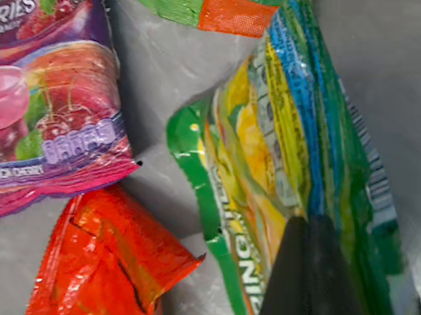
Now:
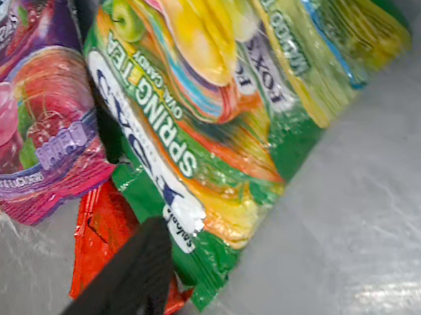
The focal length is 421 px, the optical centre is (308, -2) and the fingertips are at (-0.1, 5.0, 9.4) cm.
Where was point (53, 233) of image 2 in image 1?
[8, 231]
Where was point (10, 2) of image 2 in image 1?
out of view
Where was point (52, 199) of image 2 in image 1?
[30, 195]
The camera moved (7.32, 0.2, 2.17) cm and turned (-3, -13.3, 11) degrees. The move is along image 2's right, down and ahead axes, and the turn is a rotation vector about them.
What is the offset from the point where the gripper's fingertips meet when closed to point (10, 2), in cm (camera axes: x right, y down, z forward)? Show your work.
In image 1: out of view, so can't triangulate
Depth by eye ≈ 24.7 cm
Right of the camera = (x - centre x) · depth / focal length = (10 - 308) · 24.7 / 421 = -17.5 cm
Down from the camera = (y - centre y) · depth / focal length = (2 - (-2)) · 24.7 / 421 = 0.2 cm
Offset = (right, down, depth) - fingertips = (-17.5, 0.2, 24.7) - (-0.1, 5.0, 9.4) = (-17.4, -4.8, 15.3) cm
Would closing now pinch that exact spot? no
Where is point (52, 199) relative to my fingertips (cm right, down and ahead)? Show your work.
In image 1: (30, 195)
Lens distortion: small
Without the rotation = (30, 195) rotated by (3, 13.3, -11) degrees = (191, 185)
Shift in x = 191 - 52 = 139 px
Pixels from centre = 191 - 308 = -117 px
Depth = (focal length · move right - pixels from centre · move ahead) / shift = (421 · 7.32 - (-117) · 2.17) / 139 = (3081.72 - (-253.89)) / 139 = 3335.61 / 139 = 24.0 cm
Right of the camera ≈ -14.6 cm
Down from the camera ≈ 10.8 cm
Offset = (right, down, depth) - fingertips = (-14.6, 10.8, 24.0) - (-0.1, 5.0, 9.4) = (-14.5, 5.8, 14.6) cm
Would closing now pinch that exact spot? no
